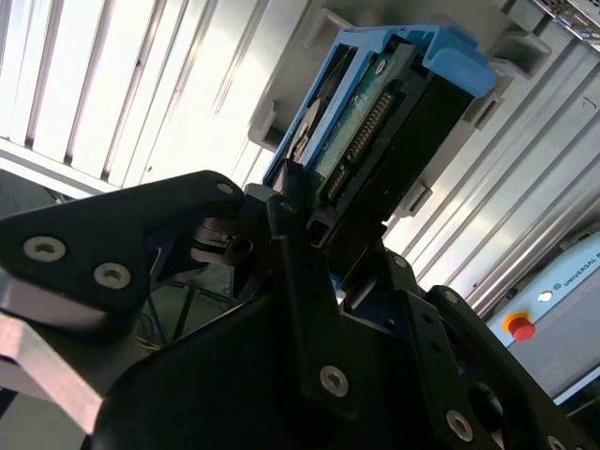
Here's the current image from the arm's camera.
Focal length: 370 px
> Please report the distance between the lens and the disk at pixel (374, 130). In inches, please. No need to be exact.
Approx. 5 inches
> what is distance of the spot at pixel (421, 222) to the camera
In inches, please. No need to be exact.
Approx. 18 inches
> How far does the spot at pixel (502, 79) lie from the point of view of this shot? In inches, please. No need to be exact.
Approx. 14 inches
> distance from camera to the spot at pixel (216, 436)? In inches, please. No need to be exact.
Approx. 2 inches
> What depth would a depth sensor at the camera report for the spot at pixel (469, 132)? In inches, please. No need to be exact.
Approx. 15 inches
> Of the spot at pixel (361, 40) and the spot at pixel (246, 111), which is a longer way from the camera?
The spot at pixel (246, 111)
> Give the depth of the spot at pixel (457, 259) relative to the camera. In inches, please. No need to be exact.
Approx. 19 inches
